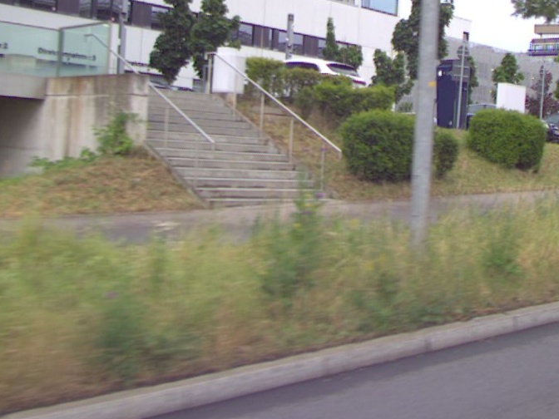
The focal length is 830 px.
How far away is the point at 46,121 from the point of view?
1694cm

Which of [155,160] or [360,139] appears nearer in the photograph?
[155,160]

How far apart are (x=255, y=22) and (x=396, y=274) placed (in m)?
51.6

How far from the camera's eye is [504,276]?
26.4 feet

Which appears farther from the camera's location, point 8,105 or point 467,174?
point 467,174

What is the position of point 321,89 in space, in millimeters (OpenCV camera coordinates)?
(964, -2666, 18889)

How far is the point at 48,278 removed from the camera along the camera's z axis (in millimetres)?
5927

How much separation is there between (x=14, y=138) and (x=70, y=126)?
7.96 ft

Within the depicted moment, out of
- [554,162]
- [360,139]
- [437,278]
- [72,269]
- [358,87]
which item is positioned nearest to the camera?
[72,269]

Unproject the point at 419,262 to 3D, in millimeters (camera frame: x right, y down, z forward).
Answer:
(1300, 464, 7679)

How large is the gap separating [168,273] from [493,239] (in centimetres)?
350

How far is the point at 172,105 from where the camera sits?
17183 millimetres

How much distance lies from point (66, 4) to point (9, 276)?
43.5 metres

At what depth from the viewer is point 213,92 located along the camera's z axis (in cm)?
1868

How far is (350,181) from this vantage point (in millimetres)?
16460

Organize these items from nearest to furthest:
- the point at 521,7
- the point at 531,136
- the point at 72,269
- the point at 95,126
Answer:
the point at 72,269 < the point at 521,7 < the point at 95,126 < the point at 531,136

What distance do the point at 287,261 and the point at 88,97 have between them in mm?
10425

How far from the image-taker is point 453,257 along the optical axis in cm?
800

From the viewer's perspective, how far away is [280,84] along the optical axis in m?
19.5

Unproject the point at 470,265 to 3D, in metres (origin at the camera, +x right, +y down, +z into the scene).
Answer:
(1.87, 0.53, 8.10)

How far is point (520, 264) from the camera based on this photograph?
843 cm

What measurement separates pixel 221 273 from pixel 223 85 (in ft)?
40.8

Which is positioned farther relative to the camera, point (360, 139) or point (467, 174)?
point (467, 174)
